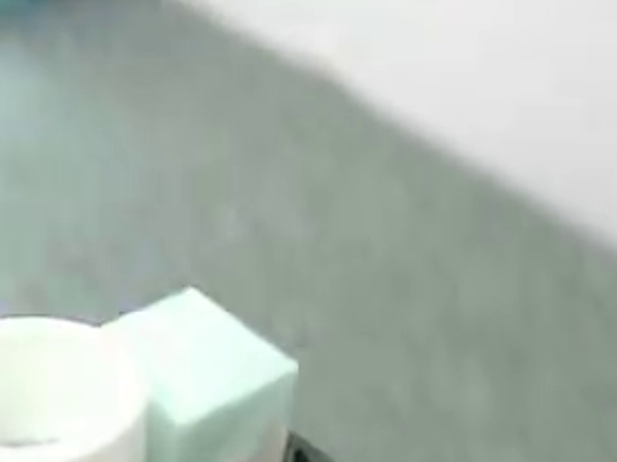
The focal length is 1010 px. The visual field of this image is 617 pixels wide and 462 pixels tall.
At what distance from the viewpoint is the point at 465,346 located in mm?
466

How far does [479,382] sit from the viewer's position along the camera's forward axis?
1.483ft

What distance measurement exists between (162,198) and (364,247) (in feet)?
0.335

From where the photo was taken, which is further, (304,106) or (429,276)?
(304,106)

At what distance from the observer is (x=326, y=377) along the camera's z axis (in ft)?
1.437

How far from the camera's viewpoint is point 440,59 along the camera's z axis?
55.9cm

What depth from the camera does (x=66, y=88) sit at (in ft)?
1.796

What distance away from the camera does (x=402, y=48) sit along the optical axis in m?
0.569

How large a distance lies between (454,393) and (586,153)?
0.160m

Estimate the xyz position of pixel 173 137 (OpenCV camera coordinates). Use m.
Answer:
(-0.071, -0.050, 0.534)

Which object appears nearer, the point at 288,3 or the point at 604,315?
the point at 604,315

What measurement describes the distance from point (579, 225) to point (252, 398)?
0.461m

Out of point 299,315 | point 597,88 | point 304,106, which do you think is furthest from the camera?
point 304,106

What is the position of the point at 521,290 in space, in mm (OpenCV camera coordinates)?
(100, 28, 498)

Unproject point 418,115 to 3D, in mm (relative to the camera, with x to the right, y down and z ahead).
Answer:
(61, -65, 582)

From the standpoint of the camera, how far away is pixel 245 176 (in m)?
0.521

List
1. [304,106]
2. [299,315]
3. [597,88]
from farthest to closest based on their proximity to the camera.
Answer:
[304,106] > [597,88] > [299,315]

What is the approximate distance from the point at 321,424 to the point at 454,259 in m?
0.127

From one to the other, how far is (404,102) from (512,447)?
22.6 cm

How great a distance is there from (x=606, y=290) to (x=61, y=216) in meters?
0.264

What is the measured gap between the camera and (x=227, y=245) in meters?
0.484

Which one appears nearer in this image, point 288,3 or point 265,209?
point 265,209

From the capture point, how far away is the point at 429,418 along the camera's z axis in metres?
0.433
